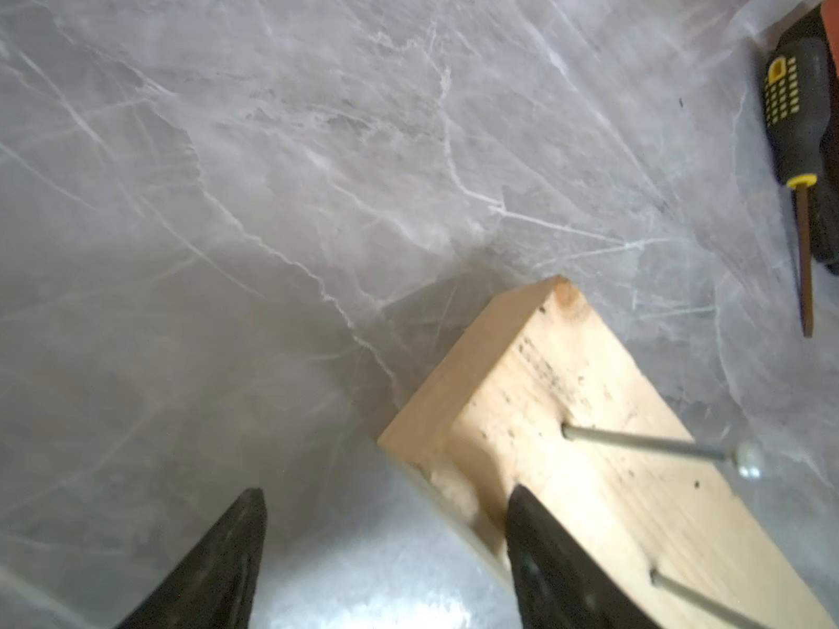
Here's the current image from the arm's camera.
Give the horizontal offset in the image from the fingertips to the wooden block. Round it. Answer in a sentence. It's 0.05 m to the right.
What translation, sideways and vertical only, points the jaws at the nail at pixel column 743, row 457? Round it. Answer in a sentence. Go 0.07 m to the right and 0.03 m up.
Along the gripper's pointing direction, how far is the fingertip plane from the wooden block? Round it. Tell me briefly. Close to 0.03 m.
